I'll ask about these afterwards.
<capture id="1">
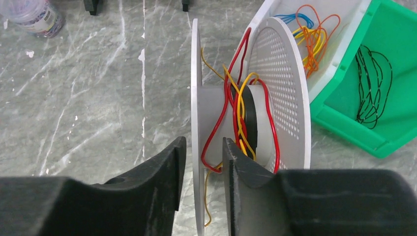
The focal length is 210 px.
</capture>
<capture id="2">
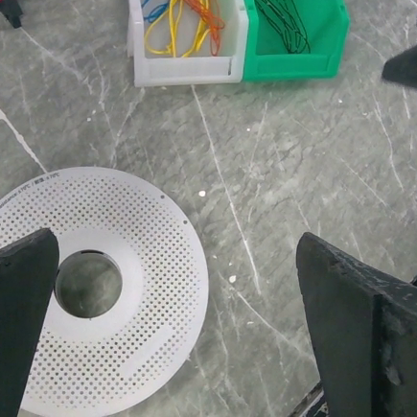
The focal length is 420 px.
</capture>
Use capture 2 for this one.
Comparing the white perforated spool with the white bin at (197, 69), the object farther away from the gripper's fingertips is the white bin.
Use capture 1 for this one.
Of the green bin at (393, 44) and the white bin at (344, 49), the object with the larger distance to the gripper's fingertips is the green bin.
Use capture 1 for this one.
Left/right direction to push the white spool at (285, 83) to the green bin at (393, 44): right.
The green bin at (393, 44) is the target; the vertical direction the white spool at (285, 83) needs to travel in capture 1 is up.
